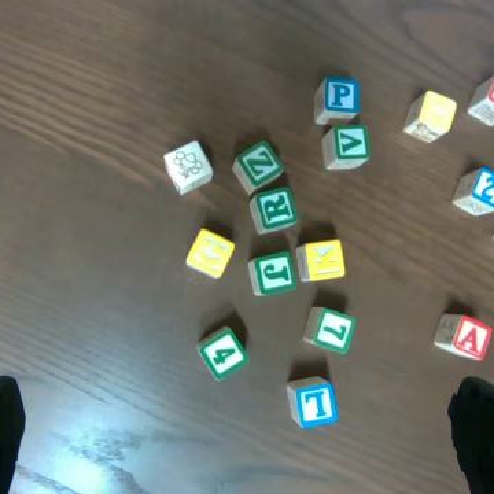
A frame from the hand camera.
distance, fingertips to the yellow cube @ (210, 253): 25.9 cm
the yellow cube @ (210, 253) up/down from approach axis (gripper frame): Down: 8.7 cm
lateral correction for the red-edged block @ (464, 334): Right
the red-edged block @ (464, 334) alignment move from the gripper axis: Right: 19.3 cm, down: 15.6 cm
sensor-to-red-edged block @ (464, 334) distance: 37.0 cm
